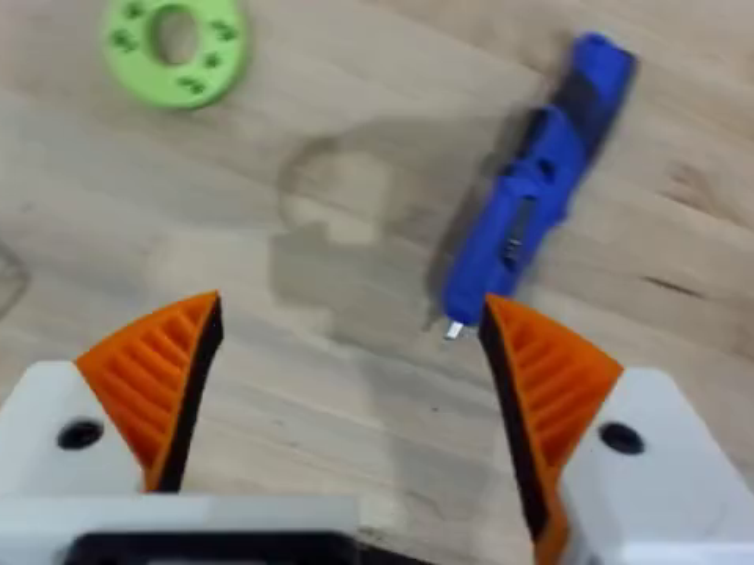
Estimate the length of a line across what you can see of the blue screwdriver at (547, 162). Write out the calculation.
Actual size ~ 20.0 cm
Opposite edges: (462, 328), (610, 42)
Size in the image = sqrt((610 - 462)**2 + (328 - 42)**2) = 322 px
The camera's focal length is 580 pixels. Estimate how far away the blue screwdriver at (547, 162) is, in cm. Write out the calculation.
Distance from the camera = focal length * actual size / size in the image = 580 * 20.0 / 322 = 36.0 cm
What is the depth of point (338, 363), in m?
0.428
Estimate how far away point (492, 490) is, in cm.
45.1
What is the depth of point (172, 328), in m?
0.165
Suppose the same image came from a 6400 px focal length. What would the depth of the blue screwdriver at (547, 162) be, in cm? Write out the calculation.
Distance from the camera = focal length * actual size / size in the image = 6400 * 20.0 / 322 = 397.5 cm
